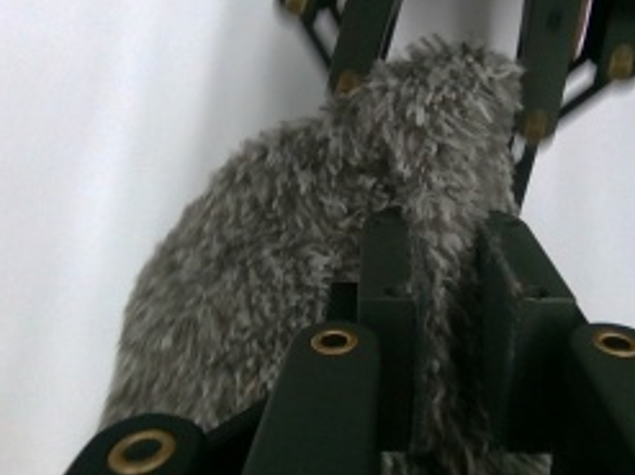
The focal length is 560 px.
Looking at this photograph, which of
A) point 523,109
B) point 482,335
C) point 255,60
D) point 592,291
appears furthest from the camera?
point 255,60

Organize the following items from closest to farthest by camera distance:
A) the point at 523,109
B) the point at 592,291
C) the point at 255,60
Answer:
the point at 523,109
the point at 592,291
the point at 255,60

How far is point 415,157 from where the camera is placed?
9.4cm

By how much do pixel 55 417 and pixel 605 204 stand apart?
19.4 centimetres

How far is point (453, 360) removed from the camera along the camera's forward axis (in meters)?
0.086

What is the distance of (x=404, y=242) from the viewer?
0.287 feet

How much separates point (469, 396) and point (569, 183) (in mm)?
132

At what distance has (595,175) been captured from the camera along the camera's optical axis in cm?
19.0

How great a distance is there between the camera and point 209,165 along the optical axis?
7.92 inches

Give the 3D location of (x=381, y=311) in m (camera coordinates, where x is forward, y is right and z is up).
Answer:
(0.073, 0.009, -0.010)

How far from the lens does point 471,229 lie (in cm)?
9.2

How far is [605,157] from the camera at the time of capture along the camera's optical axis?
0.628 feet

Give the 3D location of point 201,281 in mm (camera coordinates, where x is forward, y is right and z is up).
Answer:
(105, -20, -8)

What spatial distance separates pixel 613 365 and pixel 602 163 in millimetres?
153

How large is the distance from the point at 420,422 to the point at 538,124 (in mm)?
78

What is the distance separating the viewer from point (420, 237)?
9.0 cm

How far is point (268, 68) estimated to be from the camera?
0.210 m

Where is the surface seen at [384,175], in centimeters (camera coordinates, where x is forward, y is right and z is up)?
(9.9, 1.2, 1.1)

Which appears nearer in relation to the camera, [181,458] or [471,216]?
[181,458]

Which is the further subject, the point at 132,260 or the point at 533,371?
the point at 132,260

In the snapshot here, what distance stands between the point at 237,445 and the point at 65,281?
147 mm

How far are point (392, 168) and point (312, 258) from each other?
2.1cm

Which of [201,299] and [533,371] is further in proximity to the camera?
[201,299]
